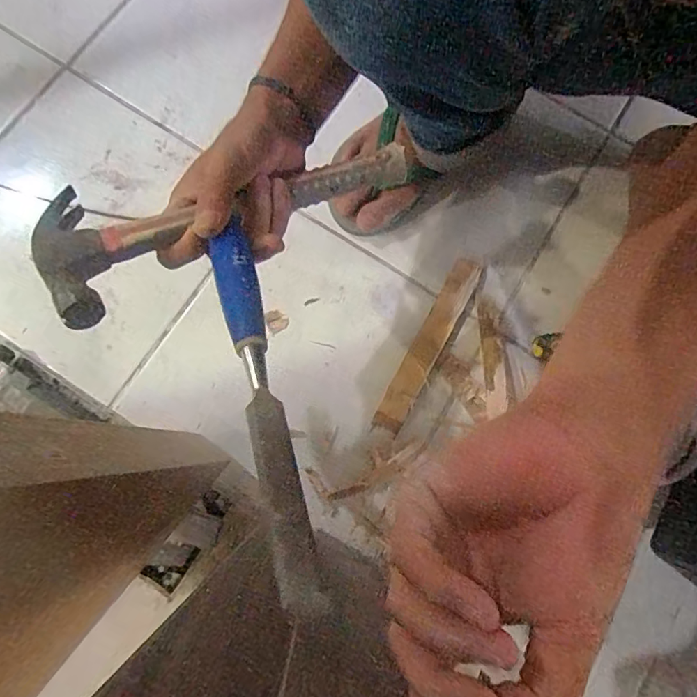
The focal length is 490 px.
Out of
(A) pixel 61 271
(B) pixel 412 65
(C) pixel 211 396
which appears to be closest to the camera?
(A) pixel 61 271

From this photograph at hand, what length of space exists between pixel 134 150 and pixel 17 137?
12.3cm

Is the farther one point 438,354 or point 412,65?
point 438,354

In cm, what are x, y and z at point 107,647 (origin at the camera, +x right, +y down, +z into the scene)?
(-23.1, 28.7, 46.6)

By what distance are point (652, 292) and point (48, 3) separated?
749mm

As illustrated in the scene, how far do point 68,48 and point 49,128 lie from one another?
0.118m

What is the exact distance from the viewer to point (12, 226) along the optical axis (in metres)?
0.538

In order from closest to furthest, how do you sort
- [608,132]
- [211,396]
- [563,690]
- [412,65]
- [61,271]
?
[563,690] → [61,271] → [412,65] → [211,396] → [608,132]

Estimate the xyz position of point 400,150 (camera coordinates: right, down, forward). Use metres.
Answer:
(0.041, -0.157, 0.387)

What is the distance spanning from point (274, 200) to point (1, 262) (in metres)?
0.387

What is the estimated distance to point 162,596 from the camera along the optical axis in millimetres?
482

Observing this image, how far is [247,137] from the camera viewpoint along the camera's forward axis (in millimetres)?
327

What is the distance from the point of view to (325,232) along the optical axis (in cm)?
55.5

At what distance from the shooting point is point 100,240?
30.5 centimetres

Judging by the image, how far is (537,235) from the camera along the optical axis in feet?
1.865

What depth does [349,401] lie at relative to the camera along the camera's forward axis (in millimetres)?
527

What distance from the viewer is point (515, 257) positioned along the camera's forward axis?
561mm

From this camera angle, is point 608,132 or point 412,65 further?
point 608,132

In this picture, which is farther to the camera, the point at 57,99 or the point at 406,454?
the point at 57,99

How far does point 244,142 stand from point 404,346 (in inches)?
11.28

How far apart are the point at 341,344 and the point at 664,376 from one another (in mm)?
369

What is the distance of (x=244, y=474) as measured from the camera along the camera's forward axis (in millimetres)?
506

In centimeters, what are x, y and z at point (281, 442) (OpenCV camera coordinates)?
(-3.4, 4.8, 24.5)
